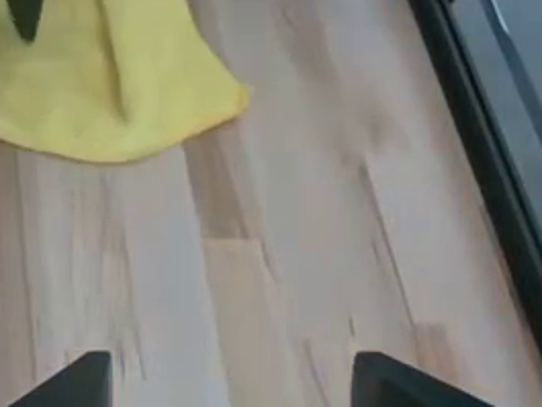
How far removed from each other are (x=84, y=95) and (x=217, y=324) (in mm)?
151

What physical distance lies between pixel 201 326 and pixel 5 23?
20.9cm

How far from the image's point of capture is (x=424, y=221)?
1.514ft

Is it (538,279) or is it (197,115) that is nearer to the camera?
(197,115)

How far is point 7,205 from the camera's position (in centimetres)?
32.6

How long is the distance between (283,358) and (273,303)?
1.25 inches

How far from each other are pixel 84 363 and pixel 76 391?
13 millimetres

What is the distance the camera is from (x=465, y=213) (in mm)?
483

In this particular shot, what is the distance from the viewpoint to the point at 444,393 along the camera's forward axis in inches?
3.54

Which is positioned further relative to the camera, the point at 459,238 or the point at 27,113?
the point at 459,238

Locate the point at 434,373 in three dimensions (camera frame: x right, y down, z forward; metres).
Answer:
(0.095, 0.101, 0.404)

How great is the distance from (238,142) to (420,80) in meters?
0.182

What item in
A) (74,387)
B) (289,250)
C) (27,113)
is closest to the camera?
(74,387)

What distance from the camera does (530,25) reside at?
247.7 cm

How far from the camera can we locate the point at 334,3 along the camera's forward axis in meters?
0.533

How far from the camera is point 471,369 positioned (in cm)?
41.8

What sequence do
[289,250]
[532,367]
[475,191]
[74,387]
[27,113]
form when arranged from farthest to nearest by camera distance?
[475,191] > [532,367] > [289,250] > [27,113] > [74,387]

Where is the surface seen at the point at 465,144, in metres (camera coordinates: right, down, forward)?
(0.139, -0.042, 0.519)

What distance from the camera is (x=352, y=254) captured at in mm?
419

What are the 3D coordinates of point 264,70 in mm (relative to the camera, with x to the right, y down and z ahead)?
(-6, -89, 462)

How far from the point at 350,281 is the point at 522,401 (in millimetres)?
131

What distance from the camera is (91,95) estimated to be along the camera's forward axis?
37.9 cm

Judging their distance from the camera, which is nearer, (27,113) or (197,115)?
(27,113)
